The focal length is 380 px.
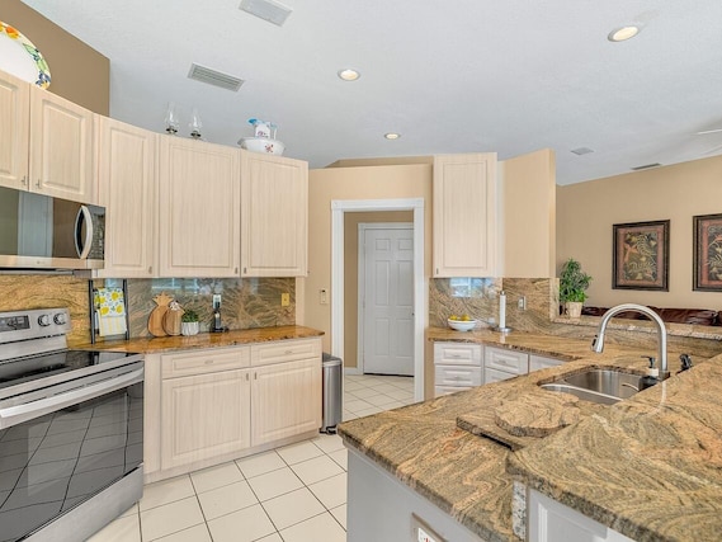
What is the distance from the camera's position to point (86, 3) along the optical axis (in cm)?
219

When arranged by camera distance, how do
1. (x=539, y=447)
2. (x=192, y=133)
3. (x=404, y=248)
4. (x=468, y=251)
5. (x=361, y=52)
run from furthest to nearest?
(x=404, y=248) → (x=468, y=251) → (x=192, y=133) → (x=361, y=52) → (x=539, y=447)

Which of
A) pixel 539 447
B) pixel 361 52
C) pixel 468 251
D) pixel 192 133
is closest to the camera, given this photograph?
pixel 539 447

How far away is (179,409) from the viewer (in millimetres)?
2616

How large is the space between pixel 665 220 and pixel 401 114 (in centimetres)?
414

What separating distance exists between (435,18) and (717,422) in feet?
7.46

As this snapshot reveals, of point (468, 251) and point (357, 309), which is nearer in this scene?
point (468, 251)

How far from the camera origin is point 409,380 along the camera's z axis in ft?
17.0

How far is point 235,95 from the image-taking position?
3196 millimetres

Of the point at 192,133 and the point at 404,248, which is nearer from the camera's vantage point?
the point at 192,133

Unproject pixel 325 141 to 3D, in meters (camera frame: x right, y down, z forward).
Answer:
(-0.38, -1.41, 4.19)

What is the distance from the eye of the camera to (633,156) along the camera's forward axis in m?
4.59

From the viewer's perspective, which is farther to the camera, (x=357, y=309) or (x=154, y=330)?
(x=357, y=309)

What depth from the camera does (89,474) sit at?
2051 millimetres

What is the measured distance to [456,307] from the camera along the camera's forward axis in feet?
12.7

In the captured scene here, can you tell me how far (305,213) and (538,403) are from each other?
2601 millimetres

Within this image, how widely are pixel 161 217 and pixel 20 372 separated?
4.18ft

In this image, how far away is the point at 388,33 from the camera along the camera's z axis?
2.35 meters

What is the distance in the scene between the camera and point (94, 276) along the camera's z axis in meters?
2.49

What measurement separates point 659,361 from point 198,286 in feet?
10.4

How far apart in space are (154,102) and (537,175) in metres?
3.42

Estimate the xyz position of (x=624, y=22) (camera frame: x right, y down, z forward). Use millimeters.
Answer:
(1526, -1435, 2154)

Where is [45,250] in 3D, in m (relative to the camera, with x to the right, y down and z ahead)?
(-1.68, -0.11, 2.12)
